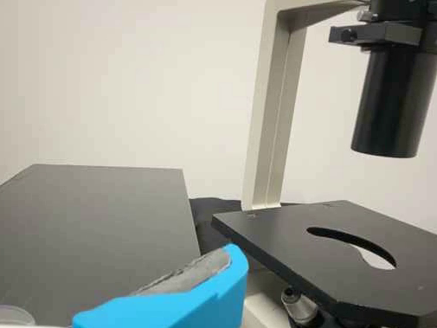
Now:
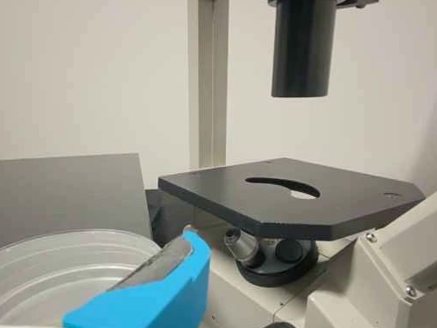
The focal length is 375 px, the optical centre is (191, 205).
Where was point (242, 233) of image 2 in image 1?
[304, 296]
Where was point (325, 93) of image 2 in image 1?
[415, 153]
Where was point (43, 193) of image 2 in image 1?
[91, 213]
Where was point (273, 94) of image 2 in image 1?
[354, 148]
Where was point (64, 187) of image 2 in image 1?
[111, 207]
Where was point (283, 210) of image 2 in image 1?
[358, 284]
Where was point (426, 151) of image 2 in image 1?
out of view
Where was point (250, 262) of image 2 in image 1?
[307, 324]
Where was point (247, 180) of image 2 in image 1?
[308, 230]
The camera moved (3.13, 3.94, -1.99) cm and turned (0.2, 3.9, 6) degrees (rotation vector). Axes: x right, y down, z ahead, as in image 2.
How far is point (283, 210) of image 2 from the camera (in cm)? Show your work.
In image 1: (358, 284)
Lens distortion: small
Corrected for the turn = (358, 284) rotated by (-0.2, -3.9, -6) degrees = (336, 267)
Shift in y = 267 - 210 = 57 px
Pixels from centre = 267 - 205 = 62 px
Depth = (focal length * move down - pixels from centre * move ahead) / shift = (375 * 3.94 - 62 * (-1.99)) / 57 = (1477.5 - (-123.38)) / 57 = 1600.88 / 57 = 28.1 cm
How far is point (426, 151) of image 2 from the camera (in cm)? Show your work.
In image 1: out of view, so can't triangulate
Depth ≈ 71.1 cm
